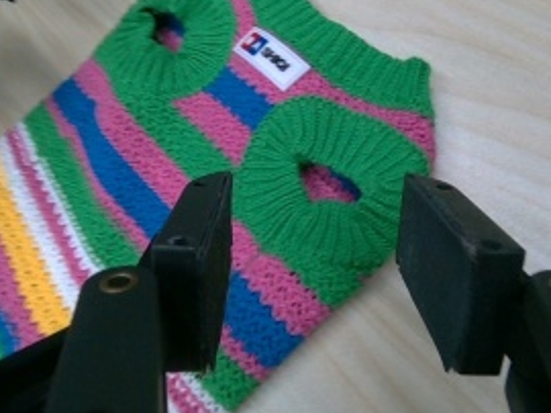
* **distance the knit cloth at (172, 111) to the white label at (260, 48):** 2 in
